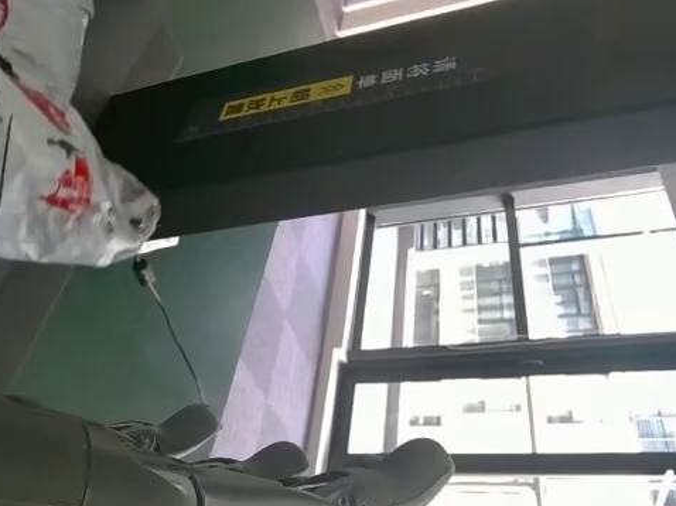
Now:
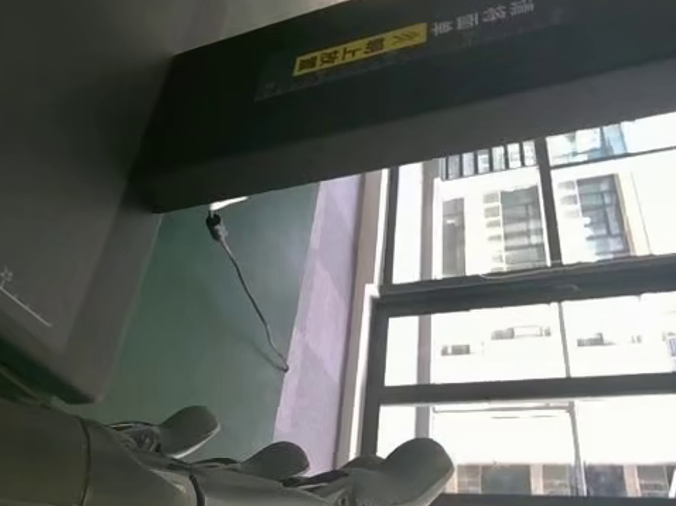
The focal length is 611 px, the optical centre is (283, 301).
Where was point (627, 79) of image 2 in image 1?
[540, 137]
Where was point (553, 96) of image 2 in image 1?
[468, 150]
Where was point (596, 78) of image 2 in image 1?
[509, 134]
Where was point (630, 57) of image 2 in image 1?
[542, 114]
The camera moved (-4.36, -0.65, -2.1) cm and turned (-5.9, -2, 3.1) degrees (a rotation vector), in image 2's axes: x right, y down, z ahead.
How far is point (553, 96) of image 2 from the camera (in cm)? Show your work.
Same point in image 1: (468, 150)
Lens distortion: small
With the camera's turn undone = (468, 150) rotated by (5.9, 2, -3.1) degrees = (487, 68)
Shift in x = 487 - 553 = -66 px
Pixels from centre = 487 - 283 = 204 px
Depth = (focal length * move right - pixels from centre * move ahead) / shift = (611 * (-4.36) - 204 * (-2.1)) / (-66) = (-2663.96 - (-428.4)) / (-66) = -2235.56 / (-66) = 33.9 cm
